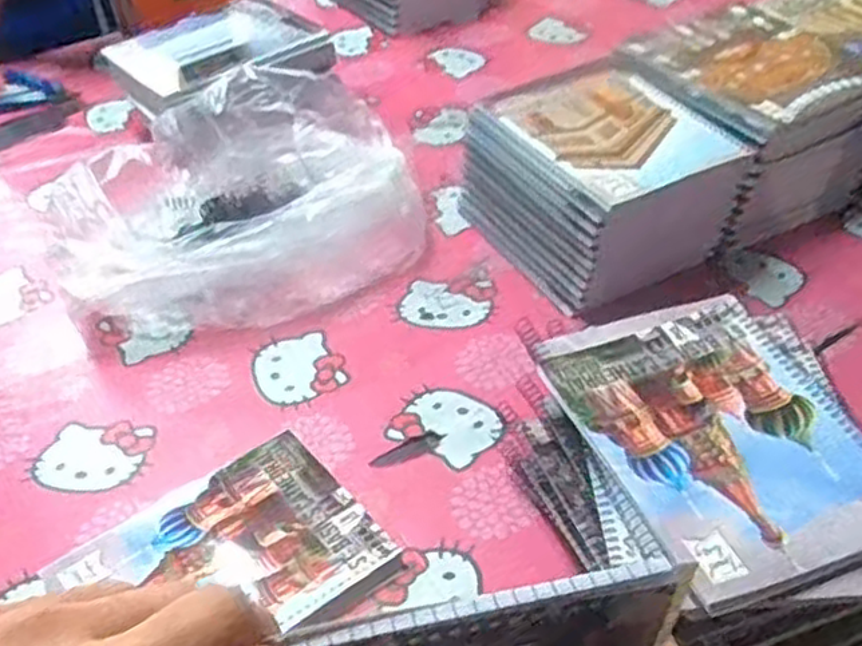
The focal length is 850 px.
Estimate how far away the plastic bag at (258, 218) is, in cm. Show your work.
Opposite edges: (44, 210), (427, 213)
Physical size ≈ 34.4 cm
Size in pixels = sqrt((427 - 44)^2 + (213 - 210)^2) = 383 px
Depth = focal length * physical size / size in pixels = 850 * 34.4 / 383 = 76.3 cm
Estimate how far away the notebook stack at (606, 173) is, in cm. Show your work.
Opposite edges: (473, 109), (707, 259)
Physical size ≈ 24.7 cm
Size in pixels = sqrt((707 - 473)^2 + (259 - 109)^2) = 278 px
Depth = focal length * physical size / size in pixels = 850 * 24.7 / 278 = 75.5 cm
